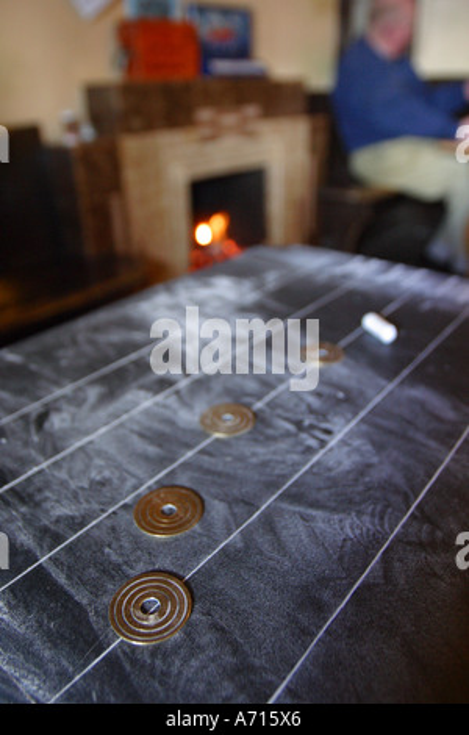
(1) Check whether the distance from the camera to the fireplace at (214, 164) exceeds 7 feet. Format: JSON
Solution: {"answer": true}
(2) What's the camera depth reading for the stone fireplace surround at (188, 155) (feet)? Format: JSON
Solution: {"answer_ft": 12.6}
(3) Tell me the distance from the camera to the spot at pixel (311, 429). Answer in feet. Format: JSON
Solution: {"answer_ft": 6.6}
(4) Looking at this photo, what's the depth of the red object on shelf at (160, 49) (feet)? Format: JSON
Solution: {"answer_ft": 11.7}
